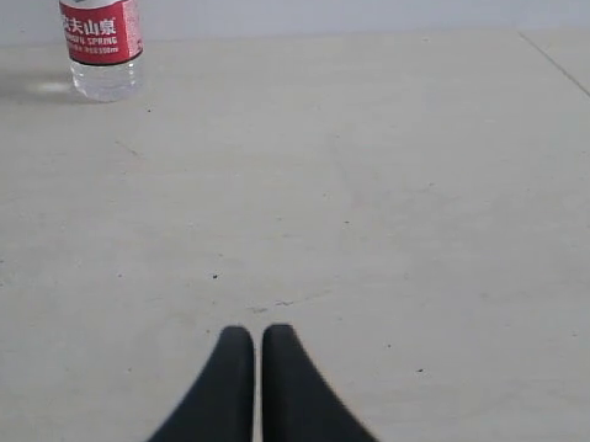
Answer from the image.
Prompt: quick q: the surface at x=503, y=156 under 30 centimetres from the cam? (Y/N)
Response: N.

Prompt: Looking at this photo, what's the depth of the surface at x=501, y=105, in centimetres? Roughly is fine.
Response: Around 55 centimetres.

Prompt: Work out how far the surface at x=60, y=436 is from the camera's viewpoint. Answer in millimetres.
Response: Around 281 millimetres.

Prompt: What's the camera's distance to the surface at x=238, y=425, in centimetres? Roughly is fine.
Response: Around 8 centimetres.

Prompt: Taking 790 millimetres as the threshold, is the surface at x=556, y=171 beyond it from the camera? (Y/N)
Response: N.

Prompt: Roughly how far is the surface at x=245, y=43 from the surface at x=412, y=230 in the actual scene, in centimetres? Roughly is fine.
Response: Around 33 centimetres.

